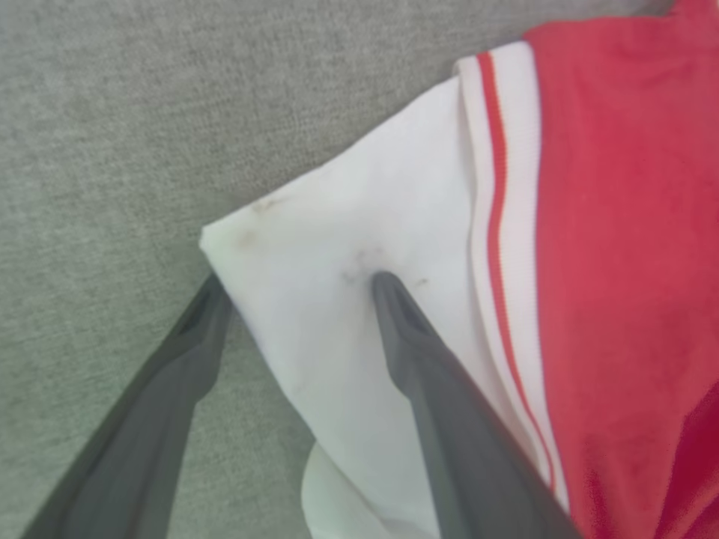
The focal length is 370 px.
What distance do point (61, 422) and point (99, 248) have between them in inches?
1.91

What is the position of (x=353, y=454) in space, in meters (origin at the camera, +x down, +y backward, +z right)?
(0.056, -0.111, -0.002)

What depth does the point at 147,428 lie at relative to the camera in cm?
6.0

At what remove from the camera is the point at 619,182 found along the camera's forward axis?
0.373ft

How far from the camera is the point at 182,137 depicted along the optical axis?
79 millimetres

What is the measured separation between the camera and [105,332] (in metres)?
0.084

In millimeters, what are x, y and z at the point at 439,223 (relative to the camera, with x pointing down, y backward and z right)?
(-13, -106, 22)

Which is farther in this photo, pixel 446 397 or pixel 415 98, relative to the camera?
pixel 415 98

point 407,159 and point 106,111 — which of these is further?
point 407,159

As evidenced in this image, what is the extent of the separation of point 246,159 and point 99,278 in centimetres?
4.6

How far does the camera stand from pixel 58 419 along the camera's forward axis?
3.36 inches

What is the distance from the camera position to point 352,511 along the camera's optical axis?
116 mm

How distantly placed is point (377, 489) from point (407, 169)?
97 mm

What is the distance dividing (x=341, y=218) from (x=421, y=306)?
0.115 ft

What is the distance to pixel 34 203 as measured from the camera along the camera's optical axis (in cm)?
7.4

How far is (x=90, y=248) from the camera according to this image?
0.079 metres

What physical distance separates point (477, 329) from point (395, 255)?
0.036 metres

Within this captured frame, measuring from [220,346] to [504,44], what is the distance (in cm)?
10.4

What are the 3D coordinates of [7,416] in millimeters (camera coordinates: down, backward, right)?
(39, -82, -91)

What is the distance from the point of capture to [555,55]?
97 mm
